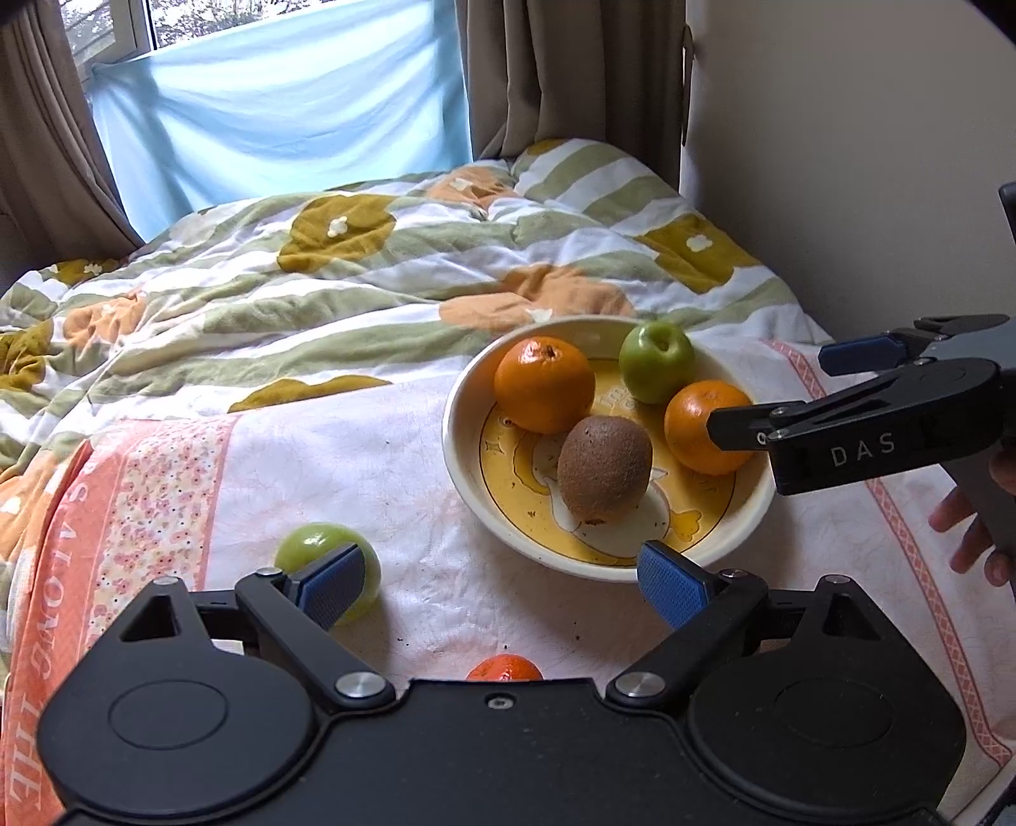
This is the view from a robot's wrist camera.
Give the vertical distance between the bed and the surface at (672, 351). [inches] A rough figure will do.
2 inches
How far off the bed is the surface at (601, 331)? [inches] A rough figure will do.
1 inch
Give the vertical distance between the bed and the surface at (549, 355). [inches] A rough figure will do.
2 inches
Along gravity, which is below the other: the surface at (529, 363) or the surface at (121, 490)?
The surface at (121, 490)
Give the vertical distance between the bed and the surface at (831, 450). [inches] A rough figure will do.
6 inches
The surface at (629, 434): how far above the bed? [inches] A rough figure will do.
2 inches
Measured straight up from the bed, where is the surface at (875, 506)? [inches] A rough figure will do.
0 inches
